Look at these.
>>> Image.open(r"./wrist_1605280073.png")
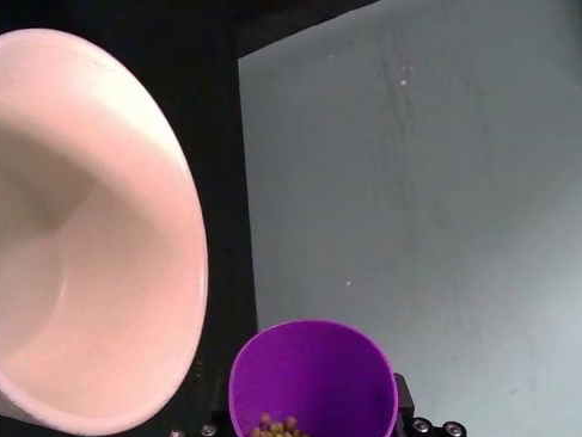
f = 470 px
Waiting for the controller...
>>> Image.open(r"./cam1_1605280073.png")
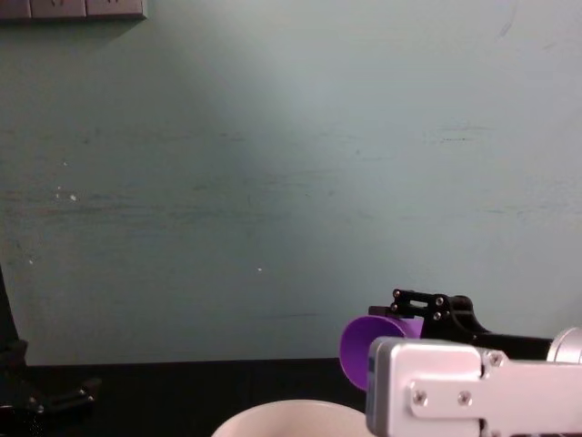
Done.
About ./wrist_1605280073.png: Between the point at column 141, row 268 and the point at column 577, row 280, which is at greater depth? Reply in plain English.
Farther: the point at column 577, row 280
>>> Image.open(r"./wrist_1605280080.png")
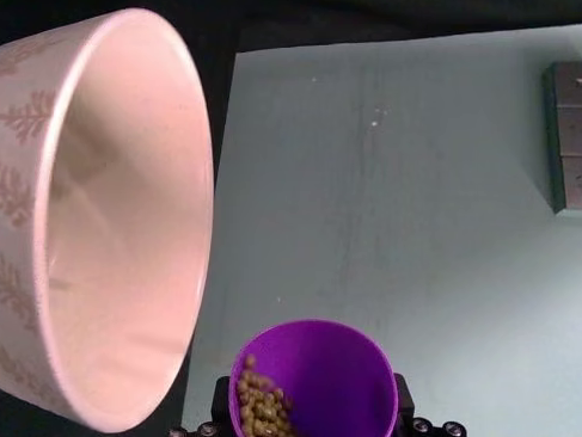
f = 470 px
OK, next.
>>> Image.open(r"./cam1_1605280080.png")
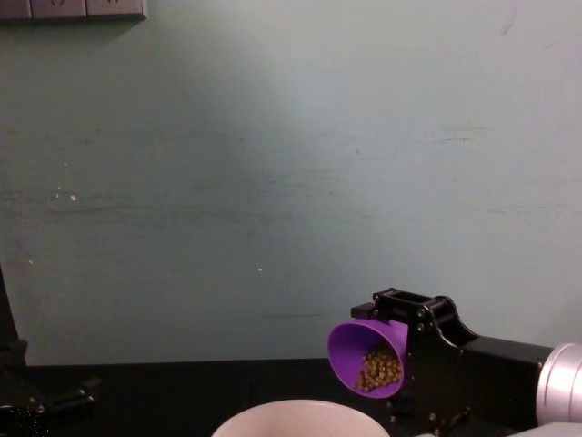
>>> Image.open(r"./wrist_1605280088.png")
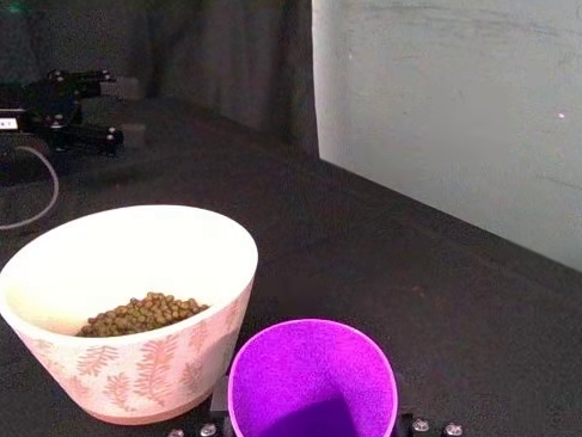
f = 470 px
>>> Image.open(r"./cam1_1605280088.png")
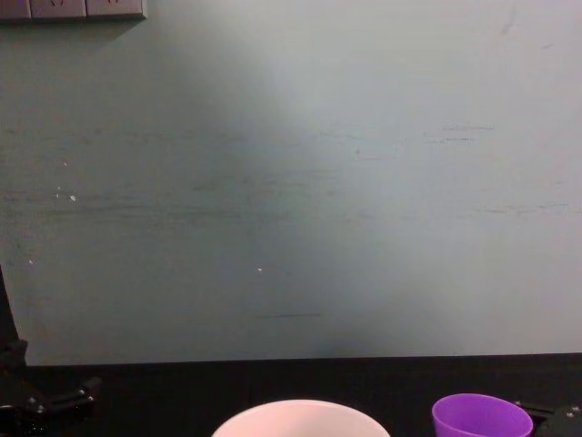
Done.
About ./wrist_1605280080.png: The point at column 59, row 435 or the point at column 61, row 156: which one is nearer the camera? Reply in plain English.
The point at column 61, row 156 is closer.
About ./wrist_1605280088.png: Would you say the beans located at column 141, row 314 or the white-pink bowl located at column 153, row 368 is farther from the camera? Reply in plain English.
The farther one is the beans.
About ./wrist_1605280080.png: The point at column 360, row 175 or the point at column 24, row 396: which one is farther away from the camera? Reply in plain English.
The point at column 360, row 175 is further.
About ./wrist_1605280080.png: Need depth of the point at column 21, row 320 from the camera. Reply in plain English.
It's 9.7cm away.
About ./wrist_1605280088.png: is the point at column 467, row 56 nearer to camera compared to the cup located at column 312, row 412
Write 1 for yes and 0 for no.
0
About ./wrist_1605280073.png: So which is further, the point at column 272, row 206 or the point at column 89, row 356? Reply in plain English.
The point at column 272, row 206 is deeper.
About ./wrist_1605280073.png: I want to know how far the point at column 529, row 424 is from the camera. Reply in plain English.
I'd say 62.3cm.
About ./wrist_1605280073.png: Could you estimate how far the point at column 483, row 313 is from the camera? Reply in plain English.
I'd say 67.2cm.
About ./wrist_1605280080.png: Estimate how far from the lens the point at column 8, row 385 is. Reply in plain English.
11.6cm or so.
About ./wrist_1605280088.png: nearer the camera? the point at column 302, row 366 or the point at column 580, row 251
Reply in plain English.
Going with the point at column 302, row 366.
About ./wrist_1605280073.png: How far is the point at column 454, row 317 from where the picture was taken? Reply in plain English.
Looks like 68.2cm.
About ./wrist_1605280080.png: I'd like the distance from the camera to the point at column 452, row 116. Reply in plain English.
I'd estimate 82.3cm.
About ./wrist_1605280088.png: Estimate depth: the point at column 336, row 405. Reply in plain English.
The camera is 16.6cm from the point at column 336, row 405.
